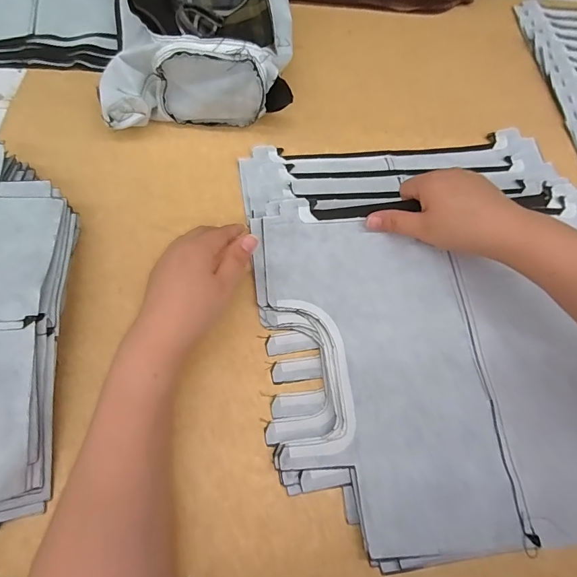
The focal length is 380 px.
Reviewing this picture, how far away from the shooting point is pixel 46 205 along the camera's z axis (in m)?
0.329

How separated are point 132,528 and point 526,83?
2.268 feet

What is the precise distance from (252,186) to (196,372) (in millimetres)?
210

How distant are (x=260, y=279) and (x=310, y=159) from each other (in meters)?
0.170

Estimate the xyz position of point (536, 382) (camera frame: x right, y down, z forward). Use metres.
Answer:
(0.212, 0.080, 0.368)

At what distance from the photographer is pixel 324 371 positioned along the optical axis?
0.351m

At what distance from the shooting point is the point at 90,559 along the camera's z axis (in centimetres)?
22.5

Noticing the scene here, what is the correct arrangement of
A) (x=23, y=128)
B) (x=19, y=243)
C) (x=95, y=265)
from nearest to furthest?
1. (x=19, y=243)
2. (x=95, y=265)
3. (x=23, y=128)

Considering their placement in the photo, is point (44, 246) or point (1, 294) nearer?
point (1, 294)

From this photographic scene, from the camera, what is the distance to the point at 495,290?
38.3cm

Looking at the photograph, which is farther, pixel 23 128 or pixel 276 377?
pixel 23 128

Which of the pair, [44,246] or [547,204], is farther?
[547,204]

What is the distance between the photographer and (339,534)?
30.5 centimetres

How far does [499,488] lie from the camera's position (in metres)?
0.325

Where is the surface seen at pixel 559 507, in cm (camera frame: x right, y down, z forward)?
(20.1, 16.4, 32.8)

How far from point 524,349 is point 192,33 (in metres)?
0.439

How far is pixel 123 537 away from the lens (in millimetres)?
236

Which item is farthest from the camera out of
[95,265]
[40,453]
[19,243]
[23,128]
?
[23,128]

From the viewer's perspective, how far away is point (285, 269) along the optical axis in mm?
375

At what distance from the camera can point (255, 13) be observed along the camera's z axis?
0.459 m

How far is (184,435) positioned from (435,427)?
0.205 meters

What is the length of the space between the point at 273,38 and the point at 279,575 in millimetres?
532

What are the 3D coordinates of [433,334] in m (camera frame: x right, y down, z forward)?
(0.127, 0.040, 0.366)
